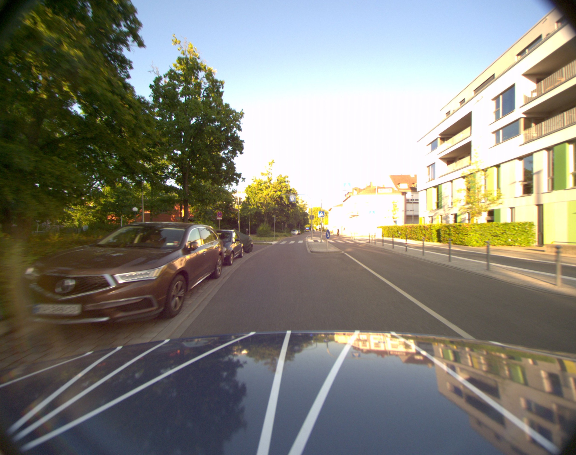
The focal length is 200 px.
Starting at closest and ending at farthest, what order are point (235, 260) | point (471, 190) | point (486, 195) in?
1. point (235, 260)
2. point (486, 195)
3. point (471, 190)

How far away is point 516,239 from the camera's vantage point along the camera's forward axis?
1391cm

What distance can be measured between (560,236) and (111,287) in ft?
72.4

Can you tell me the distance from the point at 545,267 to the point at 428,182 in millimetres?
21800

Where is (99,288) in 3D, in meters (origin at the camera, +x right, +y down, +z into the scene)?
(-2.48, 0.77, 2.65)

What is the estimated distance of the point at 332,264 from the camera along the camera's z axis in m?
9.39

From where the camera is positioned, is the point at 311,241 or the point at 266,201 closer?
the point at 311,241

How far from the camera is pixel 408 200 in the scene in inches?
1918

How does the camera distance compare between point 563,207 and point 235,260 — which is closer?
point 235,260

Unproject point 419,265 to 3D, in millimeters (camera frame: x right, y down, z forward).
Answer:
(6190, 1683, 9632)

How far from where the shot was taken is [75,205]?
23.3 feet

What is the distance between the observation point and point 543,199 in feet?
45.2

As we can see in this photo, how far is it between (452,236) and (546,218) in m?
5.11

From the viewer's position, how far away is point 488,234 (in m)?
14.4

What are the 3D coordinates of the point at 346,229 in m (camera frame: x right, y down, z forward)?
(15.71, -0.15, 55.72)

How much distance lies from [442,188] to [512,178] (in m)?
8.43

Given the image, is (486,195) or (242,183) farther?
(486,195)

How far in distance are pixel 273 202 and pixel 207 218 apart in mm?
13225

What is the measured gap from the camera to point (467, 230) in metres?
15.1

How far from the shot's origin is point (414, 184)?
163 feet

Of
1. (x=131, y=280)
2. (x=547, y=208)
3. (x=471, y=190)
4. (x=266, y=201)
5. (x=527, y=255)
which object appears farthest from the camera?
(x=266, y=201)

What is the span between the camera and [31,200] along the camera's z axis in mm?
4931

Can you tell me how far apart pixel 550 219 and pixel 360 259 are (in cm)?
1378
